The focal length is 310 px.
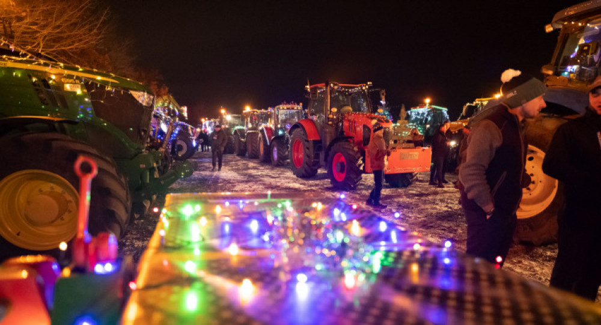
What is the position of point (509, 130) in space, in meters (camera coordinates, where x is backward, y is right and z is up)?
(-2.15, 1.43, 0.22)

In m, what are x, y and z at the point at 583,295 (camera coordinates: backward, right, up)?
(-2.29, 2.06, -0.97)

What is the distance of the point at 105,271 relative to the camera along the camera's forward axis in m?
0.85

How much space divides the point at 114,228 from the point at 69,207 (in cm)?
55

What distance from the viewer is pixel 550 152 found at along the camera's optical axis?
2.43 meters

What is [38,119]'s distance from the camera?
11.5ft

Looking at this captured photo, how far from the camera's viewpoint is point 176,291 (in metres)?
0.92

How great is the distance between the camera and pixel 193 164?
6250 millimetres

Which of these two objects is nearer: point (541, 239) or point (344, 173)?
point (541, 239)

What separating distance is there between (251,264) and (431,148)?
850 centimetres

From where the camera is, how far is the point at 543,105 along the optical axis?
227cm

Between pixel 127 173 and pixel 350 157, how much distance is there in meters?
4.96

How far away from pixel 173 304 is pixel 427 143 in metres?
16.6

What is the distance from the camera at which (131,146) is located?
14.3ft

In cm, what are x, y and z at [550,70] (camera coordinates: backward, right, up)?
(-494, 393, 144)

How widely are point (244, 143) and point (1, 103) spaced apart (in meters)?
15.0

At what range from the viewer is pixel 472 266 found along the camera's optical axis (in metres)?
1.13

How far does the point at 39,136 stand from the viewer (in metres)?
3.24

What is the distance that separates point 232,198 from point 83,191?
1.19 meters

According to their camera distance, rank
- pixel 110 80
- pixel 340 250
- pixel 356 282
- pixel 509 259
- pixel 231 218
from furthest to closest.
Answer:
1. pixel 110 80
2. pixel 509 259
3. pixel 231 218
4. pixel 340 250
5. pixel 356 282

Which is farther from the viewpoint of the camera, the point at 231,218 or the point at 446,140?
the point at 446,140

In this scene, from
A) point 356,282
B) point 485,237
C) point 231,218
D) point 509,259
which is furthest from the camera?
point 509,259

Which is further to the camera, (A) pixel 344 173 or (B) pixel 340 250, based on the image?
(A) pixel 344 173
